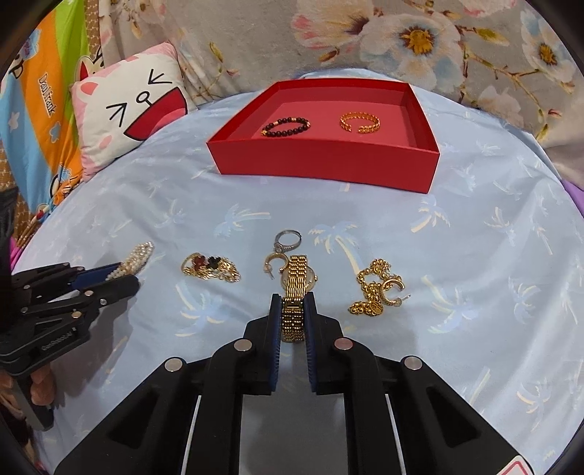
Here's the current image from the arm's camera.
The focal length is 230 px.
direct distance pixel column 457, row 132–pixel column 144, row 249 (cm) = 44.9
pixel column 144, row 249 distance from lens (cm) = 18.4
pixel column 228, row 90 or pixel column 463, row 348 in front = pixel column 463, row 348
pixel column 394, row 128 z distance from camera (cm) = 26.9
